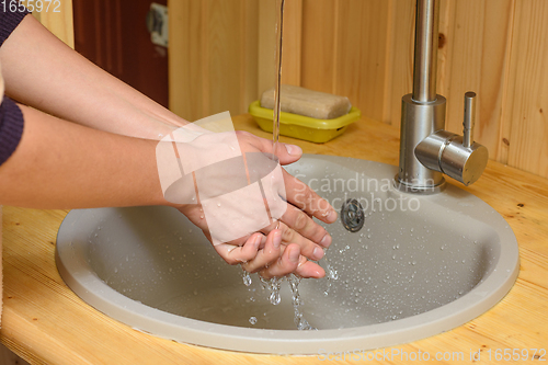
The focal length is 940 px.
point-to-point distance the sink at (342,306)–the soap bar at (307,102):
22.8 cm
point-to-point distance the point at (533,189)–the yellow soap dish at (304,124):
25.5 cm
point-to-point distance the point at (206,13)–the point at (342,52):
27.4 cm
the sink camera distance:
96.5 cm
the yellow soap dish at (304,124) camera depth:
102.7 cm
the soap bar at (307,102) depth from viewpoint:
103.3 cm
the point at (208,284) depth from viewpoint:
98.2 cm
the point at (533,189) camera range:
92.0 cm
